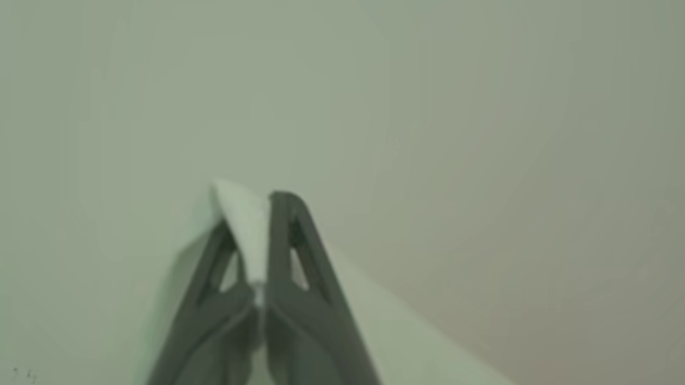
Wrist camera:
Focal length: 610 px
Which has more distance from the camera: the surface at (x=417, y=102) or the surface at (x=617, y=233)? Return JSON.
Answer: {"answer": "surface at (x=617, y=233)"}
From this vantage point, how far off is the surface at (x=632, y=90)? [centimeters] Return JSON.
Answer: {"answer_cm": 27.2}
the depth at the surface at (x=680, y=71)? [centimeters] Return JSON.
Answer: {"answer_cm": 29.5}
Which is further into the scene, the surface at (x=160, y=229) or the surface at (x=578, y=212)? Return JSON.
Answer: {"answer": "surface at (x=578, y=212)"}
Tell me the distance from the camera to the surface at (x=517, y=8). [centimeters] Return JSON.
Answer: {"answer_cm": 23.6}
